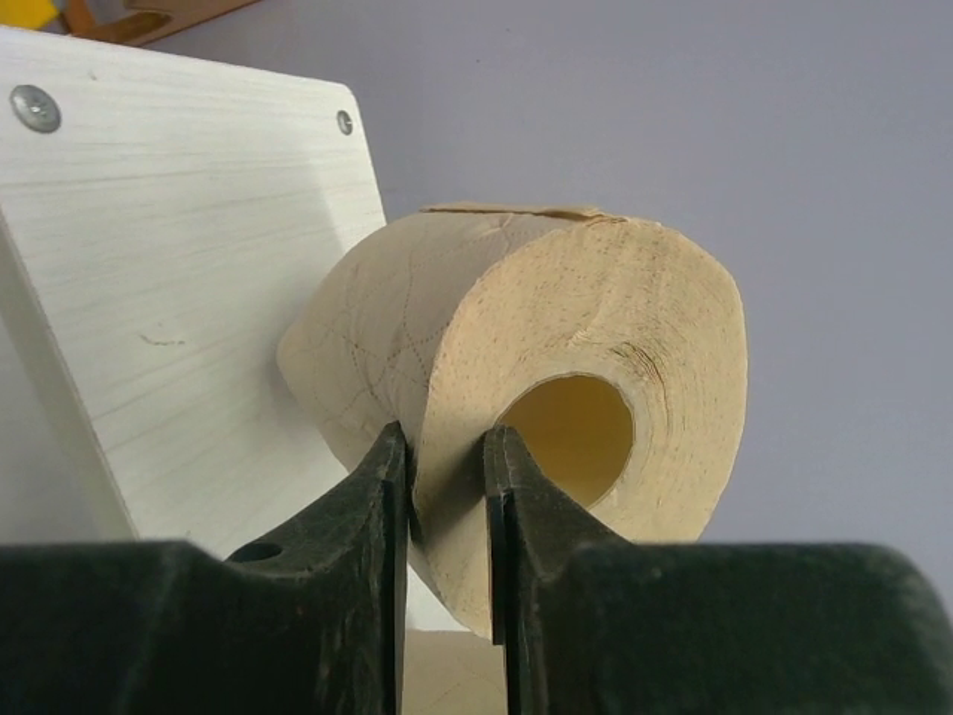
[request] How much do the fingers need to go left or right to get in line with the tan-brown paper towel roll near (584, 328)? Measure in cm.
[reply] 3.2 right
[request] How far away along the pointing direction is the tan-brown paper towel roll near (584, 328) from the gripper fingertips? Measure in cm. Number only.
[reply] 1.2
